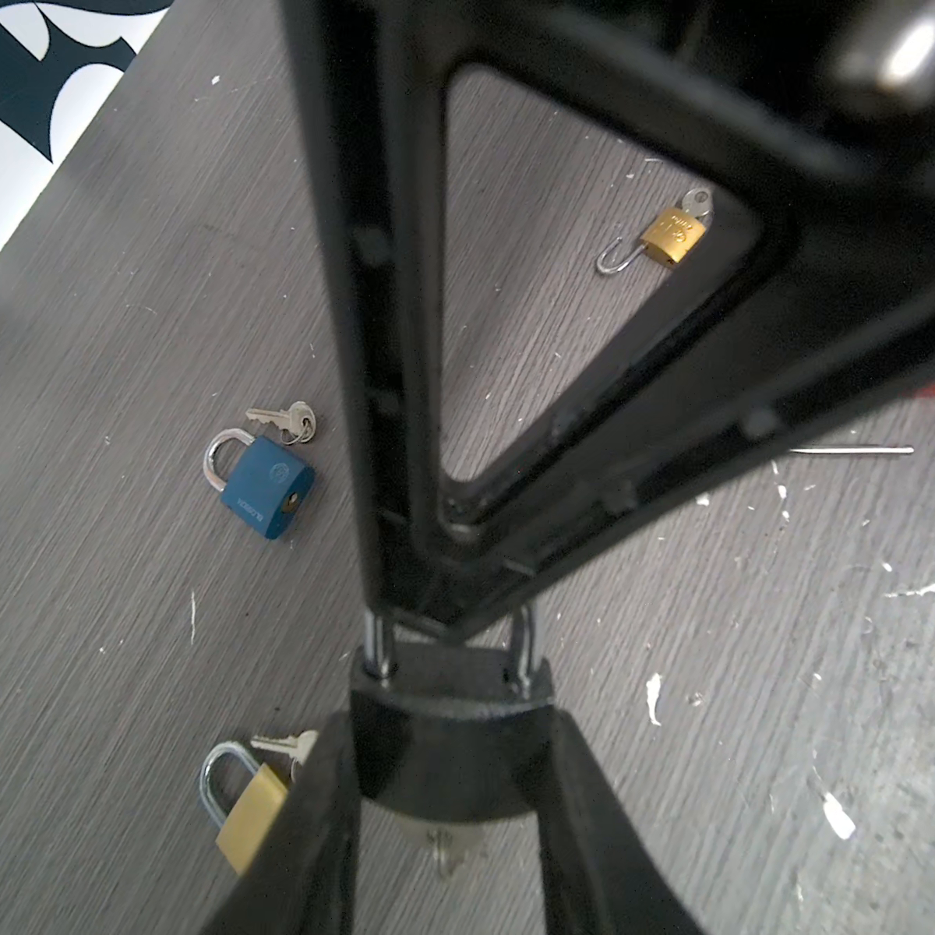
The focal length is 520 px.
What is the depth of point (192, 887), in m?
0.223
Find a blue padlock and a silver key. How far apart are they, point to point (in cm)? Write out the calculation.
Blue padlock: at (267, 485), depth ≈ 25.4 cm
Silver key: at (298, 420), depth ≈ 27.1 cm
Offset across the image ≈ 3.2 cm
Depth offset = 27.1 - 25.4 = 1.7 cm
Straight-line distance = √(offset across the image² + depth offset²) = √(3.2² + 1.7²) = 3.6 cm
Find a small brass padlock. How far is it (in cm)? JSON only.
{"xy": [247, 820], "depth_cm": 21.4}
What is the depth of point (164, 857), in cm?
23.0
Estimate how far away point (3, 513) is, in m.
0.325
